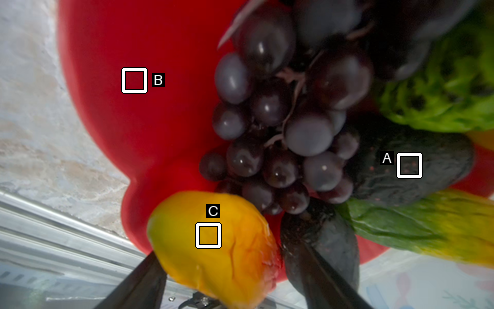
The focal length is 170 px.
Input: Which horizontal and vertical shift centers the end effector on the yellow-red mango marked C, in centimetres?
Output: 0.8 cm to the left; 3.7 cm up
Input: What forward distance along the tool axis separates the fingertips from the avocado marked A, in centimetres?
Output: Approx. 1.5 cm
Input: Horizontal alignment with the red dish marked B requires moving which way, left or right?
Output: Left
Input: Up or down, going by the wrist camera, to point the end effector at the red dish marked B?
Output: Up
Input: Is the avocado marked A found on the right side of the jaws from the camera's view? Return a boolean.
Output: True
